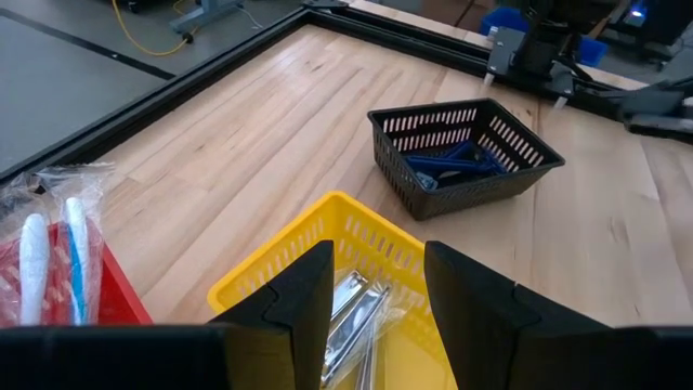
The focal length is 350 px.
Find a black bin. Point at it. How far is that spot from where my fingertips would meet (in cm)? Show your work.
Where the fingertips would meet: at (382, 259), depth: about 11.0 cm
Black bin: at (419, 130), depth: about 36.3 cm
Forward = object depth - fingertip depth = 36.3 - 11.0 = 25.3 cm
Right of the fingertips: about 6.2 cm
Down from the fingertips: about -8.9 cm
Straight-line distance = sqrt(forward^2 + right^2 + down^2) = sqrt(25.3^2 + 6.2^2 + (-8.9)^2) = 27.5 cm
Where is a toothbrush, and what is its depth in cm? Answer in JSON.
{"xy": [35, 244], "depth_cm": 18.0}
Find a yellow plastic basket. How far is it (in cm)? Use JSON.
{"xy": [376, 249], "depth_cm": 24.3}
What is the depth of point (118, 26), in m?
2.29
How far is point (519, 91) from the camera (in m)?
0.52
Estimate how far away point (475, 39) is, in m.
0.63
